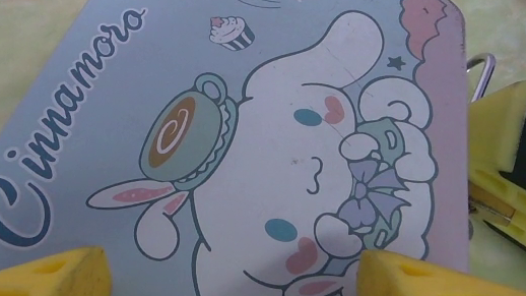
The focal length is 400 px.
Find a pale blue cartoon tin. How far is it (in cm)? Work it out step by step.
Position in the image: (105, 131)
Opposite edges: (8, 122), (467, 220)
Size in the image = √((467 - 8)² + (220 - 122)²) = 469 px
Physical size ≈ 12.4 cm
Depth = focal length × physical size / size in the image = 400 × 12.4 / 469 = 10.6 cm
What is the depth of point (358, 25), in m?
0.133
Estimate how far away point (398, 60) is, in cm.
12.6
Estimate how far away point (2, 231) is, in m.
0.096
